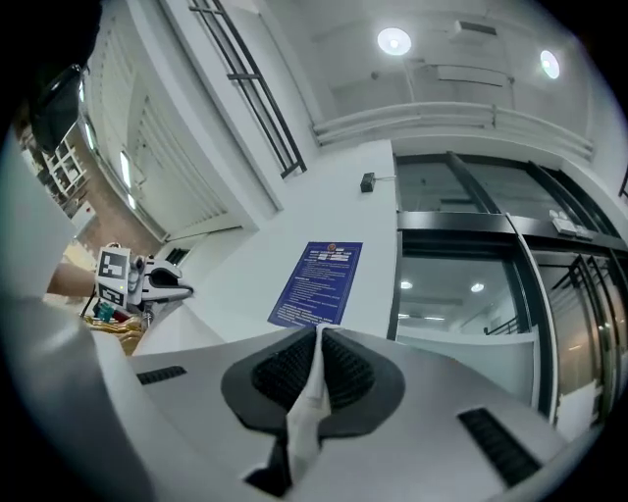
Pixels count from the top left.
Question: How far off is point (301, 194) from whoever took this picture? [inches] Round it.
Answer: About 56 inches.

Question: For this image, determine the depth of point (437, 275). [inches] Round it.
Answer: About 33 inches.

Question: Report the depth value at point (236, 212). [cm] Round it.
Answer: About 117 centimeters.

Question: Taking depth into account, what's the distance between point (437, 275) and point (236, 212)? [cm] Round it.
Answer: About 162 centimeters.

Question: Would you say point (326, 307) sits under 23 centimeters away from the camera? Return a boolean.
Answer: False

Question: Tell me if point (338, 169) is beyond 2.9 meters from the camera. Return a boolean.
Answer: False

